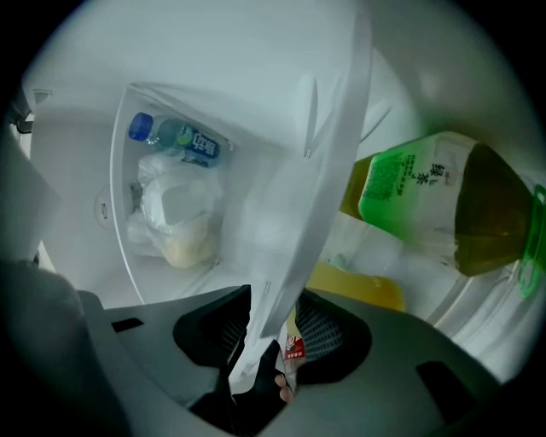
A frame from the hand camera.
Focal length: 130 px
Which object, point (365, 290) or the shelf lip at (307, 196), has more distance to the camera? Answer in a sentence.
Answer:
I think the shelf lip at (307, 196).
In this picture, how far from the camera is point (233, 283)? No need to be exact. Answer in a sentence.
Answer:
I'd say 37 cm.
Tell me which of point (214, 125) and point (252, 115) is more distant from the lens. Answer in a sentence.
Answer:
I think point (214, 125).
